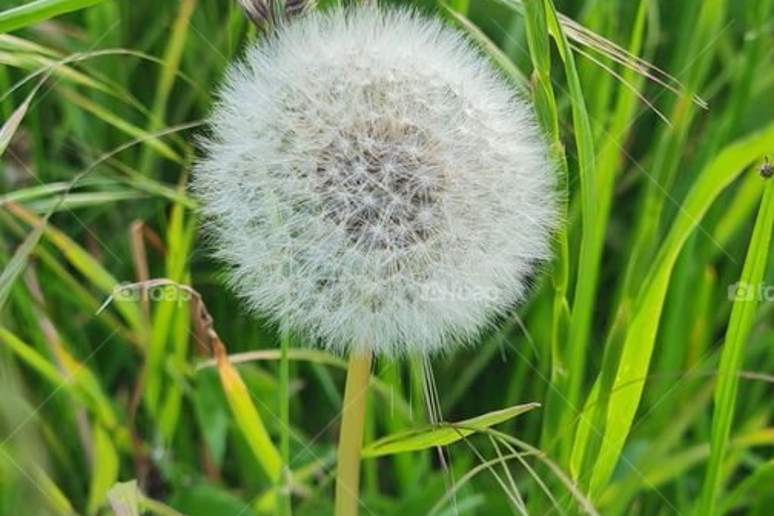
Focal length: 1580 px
> From this photo, how wide is the dandelion seed? Give it in cm.
Around 4.6 cm.
> How far is the dandelion seed from me, looking through this camera? Give it in cm.
Around 19.2 cm.
